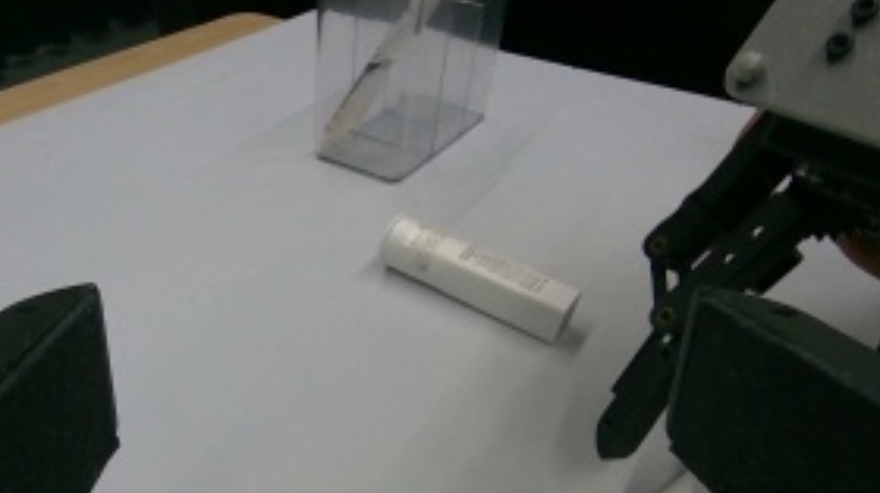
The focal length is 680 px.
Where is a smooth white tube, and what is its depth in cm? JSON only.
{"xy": [479, 277], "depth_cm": 29.6}
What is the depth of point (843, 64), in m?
0.145
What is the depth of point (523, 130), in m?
0.460
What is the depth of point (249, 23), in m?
0.665
